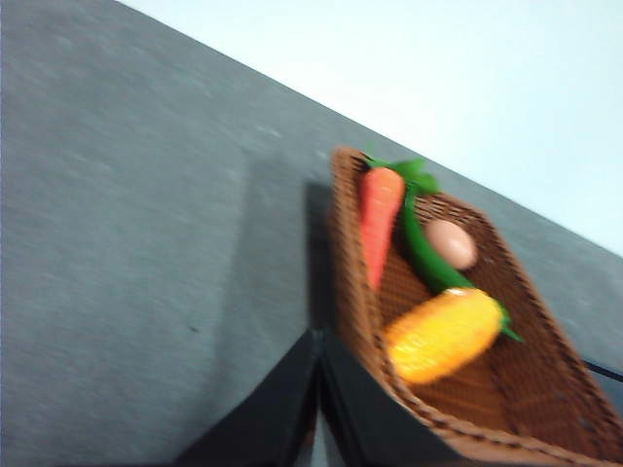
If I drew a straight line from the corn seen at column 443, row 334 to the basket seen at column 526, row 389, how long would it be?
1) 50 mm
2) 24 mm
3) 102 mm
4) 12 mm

3) 102 mm

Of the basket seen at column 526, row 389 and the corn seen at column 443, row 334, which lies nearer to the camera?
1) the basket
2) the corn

2) the corn

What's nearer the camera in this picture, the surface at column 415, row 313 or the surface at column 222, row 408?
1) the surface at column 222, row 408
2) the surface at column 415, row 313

1) the surface at column 222, row 408

